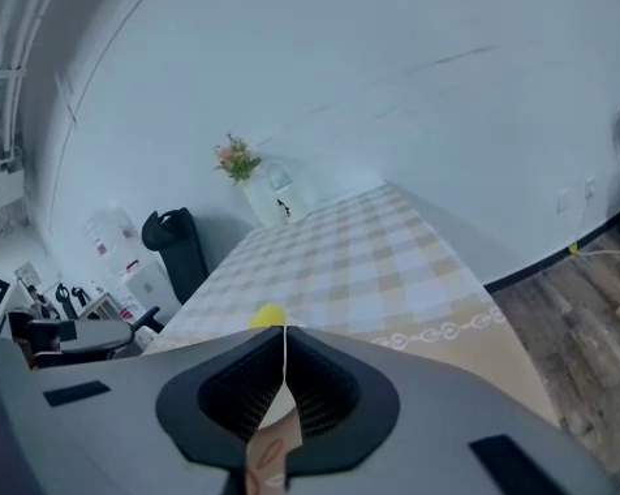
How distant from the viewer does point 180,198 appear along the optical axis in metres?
0.883

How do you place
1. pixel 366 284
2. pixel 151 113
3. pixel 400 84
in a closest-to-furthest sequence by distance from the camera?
pixel 366 284 < pixel 400 84 < pixel 151 113

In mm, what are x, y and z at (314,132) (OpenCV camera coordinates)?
(22, -419, 644)

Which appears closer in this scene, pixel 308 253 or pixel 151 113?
pixel 308 253

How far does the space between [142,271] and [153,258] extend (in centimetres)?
13.5

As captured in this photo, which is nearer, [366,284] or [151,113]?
[366,284]

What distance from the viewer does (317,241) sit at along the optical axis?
46.2cm

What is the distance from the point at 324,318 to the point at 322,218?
384mm

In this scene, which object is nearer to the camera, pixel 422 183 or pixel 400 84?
pixel 400 84

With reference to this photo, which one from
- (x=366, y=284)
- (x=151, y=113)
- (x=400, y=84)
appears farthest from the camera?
(x=151, y=113)

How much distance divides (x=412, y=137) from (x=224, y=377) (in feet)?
2.605

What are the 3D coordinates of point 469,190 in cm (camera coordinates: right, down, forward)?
(63.4, -20.6, 64.5)

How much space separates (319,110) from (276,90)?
0.587 feet

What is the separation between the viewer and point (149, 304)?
1061 mm

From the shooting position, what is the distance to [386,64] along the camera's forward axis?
1.576 feet

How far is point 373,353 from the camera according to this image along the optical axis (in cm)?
7.9

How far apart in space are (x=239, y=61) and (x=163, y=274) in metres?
1.367

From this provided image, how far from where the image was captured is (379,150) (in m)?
0.641

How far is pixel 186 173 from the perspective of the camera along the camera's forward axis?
805 millimetres

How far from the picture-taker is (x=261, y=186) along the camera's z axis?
0.689 meters

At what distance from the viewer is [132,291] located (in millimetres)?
975

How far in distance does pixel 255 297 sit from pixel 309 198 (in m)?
0.519

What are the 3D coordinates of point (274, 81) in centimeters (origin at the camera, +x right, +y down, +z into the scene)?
(-12.2, -60.3, 56.0)
